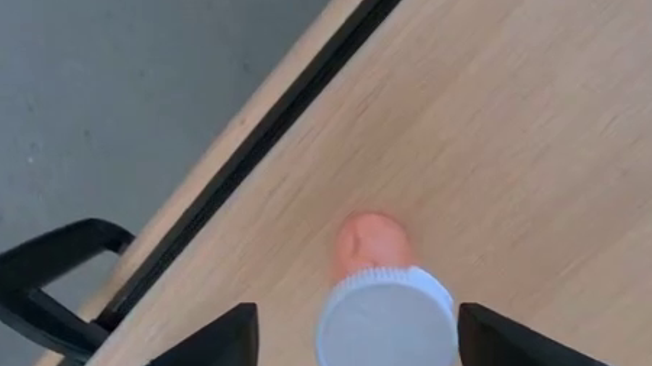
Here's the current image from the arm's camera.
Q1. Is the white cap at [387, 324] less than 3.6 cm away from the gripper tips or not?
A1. yes

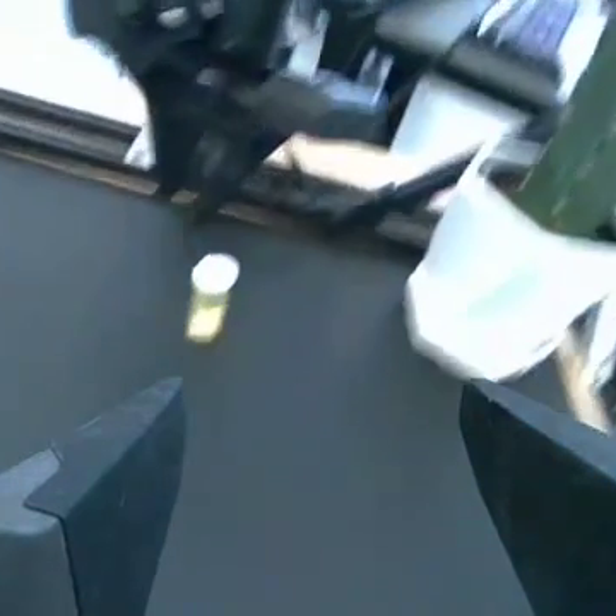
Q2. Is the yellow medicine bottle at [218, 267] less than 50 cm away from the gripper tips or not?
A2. yes

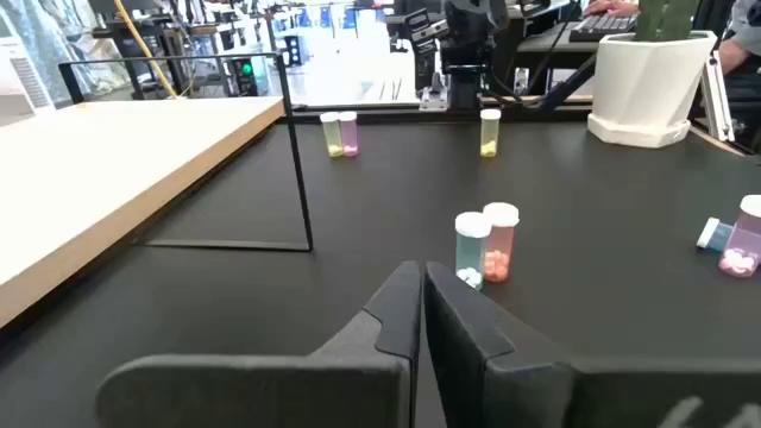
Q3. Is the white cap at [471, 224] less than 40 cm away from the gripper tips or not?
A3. yes

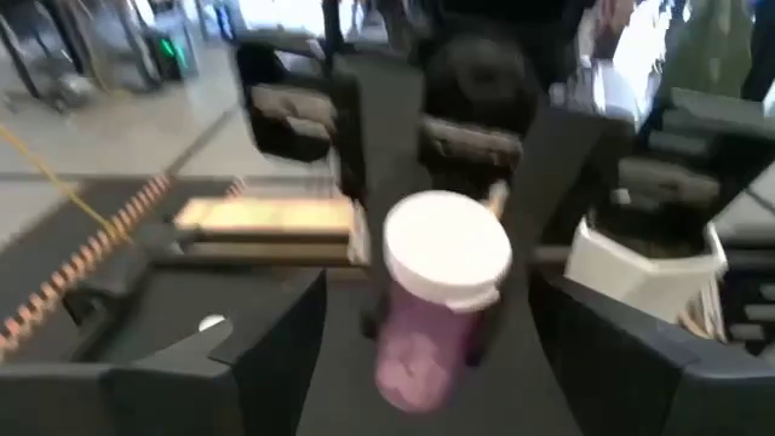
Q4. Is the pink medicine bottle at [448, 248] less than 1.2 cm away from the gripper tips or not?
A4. no

